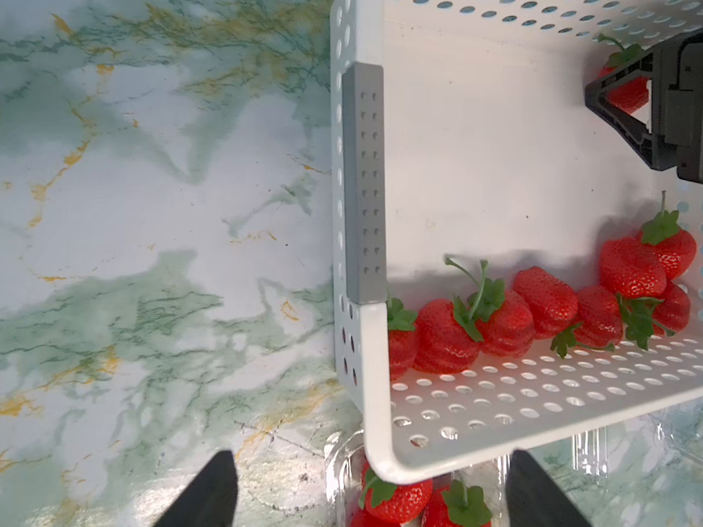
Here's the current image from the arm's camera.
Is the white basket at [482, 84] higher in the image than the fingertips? yes
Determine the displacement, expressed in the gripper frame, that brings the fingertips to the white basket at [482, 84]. right: 0.077 m, then up: 0.050 m, then forward: 0.216 m
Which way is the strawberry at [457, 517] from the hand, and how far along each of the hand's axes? right: 0.053 m, then down: 0.147 m, then forward: 0.080 m
